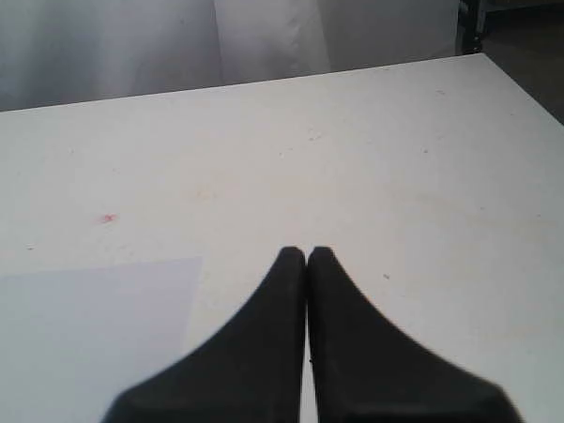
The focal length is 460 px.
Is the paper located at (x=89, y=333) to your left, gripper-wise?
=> yes
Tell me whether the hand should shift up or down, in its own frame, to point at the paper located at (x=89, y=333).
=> down
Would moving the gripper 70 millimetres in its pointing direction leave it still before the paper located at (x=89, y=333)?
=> yes
